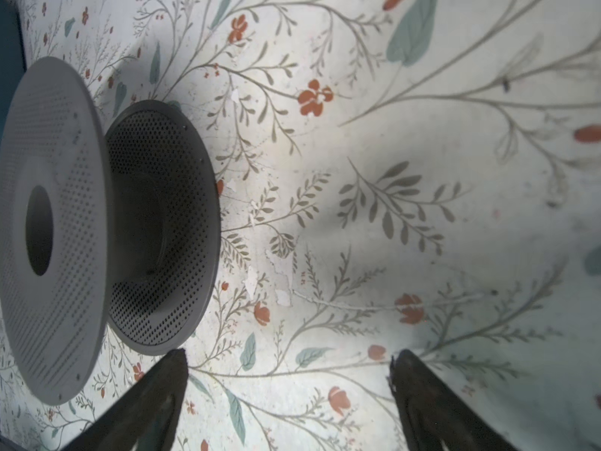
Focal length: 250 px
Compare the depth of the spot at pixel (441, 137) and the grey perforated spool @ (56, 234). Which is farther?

the grey perforated spool @ (56, 234)

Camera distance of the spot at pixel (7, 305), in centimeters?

about 18.9 centimeters

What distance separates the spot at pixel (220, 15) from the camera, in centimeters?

about 16.2 centimeters

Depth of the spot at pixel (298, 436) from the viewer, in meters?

about 0.138 meters

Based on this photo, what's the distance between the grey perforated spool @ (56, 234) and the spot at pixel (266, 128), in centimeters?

about 13.2 centimeters

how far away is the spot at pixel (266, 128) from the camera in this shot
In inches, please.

about 5.7 inches

